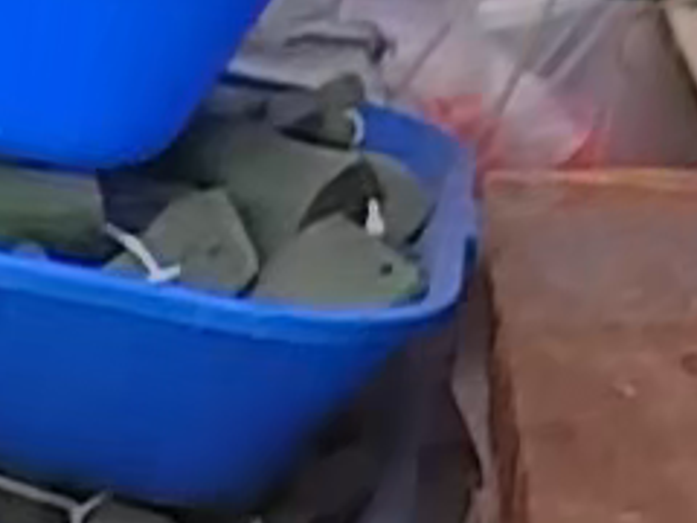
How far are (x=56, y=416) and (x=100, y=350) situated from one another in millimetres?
87

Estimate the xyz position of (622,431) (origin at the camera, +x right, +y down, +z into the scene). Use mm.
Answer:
(124, 77, 812)

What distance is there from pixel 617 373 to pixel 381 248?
235 millimetres

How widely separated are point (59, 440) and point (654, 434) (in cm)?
37.8

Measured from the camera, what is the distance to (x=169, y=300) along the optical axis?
0.896 metres

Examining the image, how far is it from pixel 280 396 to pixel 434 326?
0.317ft

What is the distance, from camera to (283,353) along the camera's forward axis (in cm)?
94.3

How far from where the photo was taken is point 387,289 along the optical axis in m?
1.019

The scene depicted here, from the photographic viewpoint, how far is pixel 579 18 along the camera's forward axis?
162.1 cm

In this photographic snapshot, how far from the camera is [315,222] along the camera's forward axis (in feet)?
3.458

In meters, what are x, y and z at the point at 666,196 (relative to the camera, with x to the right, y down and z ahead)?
(0.196, -0.040, 1.110)

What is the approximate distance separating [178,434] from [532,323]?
22.5cm

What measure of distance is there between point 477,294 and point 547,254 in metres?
0.056

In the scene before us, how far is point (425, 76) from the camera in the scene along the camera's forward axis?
1.768m

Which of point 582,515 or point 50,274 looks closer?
point 582,515

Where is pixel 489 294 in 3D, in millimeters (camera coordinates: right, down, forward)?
(75, 18, 964)

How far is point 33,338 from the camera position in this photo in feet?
3.160

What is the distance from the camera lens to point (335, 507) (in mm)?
1218

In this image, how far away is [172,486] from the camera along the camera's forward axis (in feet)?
3.553
